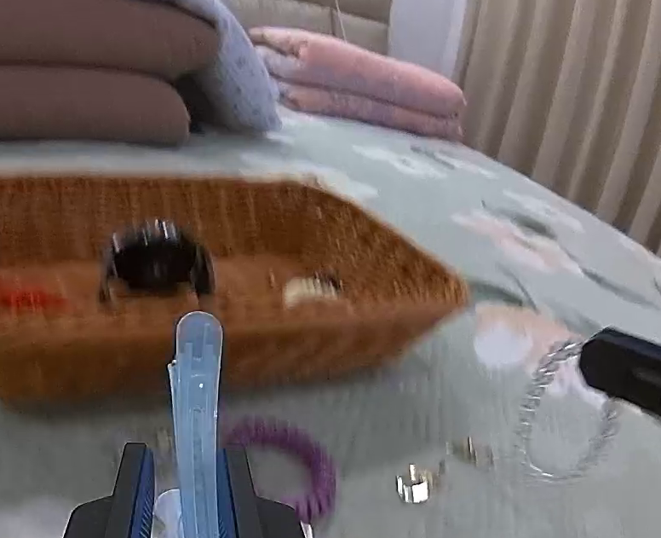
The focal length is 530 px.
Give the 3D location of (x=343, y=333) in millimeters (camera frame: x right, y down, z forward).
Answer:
(7, 32, 260)

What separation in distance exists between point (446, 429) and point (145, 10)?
651 millimetres

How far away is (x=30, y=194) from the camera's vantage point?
0.977ft

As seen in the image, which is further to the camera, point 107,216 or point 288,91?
point 288,91

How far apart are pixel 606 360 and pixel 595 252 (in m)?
0.80

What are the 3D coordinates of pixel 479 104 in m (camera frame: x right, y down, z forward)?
(0.718, -0.753, 2.300)

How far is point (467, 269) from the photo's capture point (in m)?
0.54

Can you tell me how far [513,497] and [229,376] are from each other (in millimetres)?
165

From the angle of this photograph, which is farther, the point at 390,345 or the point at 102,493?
the point at 390,345

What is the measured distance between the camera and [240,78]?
79.0 cm

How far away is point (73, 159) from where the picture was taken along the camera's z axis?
560 millimetres

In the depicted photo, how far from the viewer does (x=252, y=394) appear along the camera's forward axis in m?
0.27

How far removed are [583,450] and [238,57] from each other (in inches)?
27.80

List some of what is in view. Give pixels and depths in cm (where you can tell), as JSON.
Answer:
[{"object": "purple coil hair tie", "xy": [289, 465]}, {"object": "wicker basket", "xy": [379, 326], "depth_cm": 27.1}, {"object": "bracelet", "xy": [552, 412]}, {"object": "light blue hair clip", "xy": [197, 412], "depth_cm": 12.5}, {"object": "pink quilt", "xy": [360, 79], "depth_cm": 142.4}]

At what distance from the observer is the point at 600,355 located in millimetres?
167

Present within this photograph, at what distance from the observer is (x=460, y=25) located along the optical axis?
92.95 inches

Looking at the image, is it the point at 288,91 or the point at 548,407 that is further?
the point at 288,91

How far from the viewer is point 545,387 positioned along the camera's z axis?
0.37m
